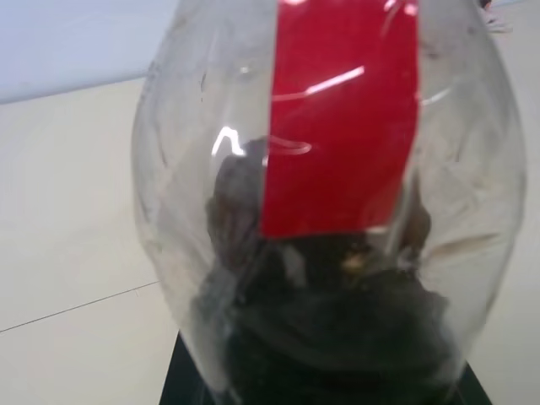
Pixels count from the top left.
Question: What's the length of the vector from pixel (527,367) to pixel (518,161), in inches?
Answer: About 6.0 inches, straight-line.

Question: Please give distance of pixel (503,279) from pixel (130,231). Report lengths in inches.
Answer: About 8.4 inches.

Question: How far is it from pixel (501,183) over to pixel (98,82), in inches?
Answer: Close to 19.8 inches.

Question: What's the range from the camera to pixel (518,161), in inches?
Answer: Pixel (518,161) sits about 8.9 inches away.

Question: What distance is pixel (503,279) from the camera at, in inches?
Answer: Pixel (503,279) sits about 6.6 inches away.

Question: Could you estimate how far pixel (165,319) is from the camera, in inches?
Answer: Approximately 6.3 inches.

